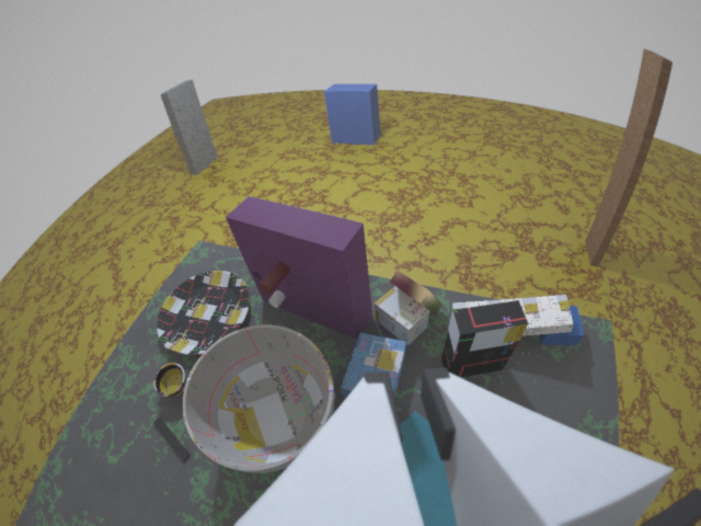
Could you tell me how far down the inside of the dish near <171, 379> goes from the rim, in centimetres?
~1.9 cm

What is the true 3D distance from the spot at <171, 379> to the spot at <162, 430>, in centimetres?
~8.6 cm

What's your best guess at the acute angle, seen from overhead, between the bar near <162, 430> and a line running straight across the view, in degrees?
~37 deg

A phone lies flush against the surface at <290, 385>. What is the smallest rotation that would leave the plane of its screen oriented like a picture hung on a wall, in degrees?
~50 deg

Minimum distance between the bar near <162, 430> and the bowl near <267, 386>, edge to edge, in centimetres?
~7.3 cm

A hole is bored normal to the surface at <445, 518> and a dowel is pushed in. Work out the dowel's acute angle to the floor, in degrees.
~68 deg

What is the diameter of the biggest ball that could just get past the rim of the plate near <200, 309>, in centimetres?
~17.9 cm

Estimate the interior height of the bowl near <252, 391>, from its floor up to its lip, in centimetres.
~8.8 cm

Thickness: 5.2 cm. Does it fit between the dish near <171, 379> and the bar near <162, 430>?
no

